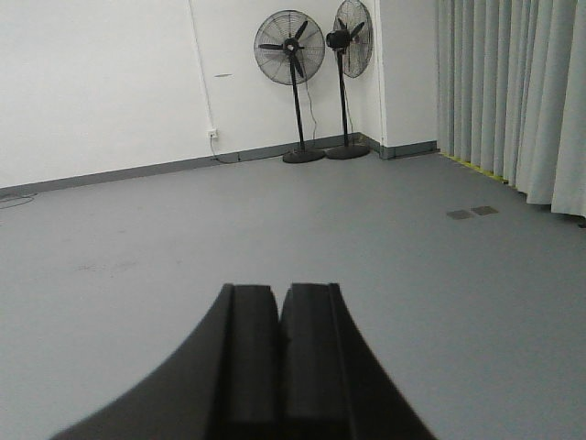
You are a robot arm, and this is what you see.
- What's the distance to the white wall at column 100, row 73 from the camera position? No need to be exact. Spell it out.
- three hundred ninety-three centimetres
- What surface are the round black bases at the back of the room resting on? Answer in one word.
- Floor
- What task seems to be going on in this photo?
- No clear task; the gripper is empty
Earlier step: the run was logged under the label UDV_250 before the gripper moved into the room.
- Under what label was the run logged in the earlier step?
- The run was logged under the label UDV_250.
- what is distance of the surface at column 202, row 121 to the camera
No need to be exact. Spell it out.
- four hundred fourteen centimetres
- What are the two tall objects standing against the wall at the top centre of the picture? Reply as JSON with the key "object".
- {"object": "pedestal fans"}
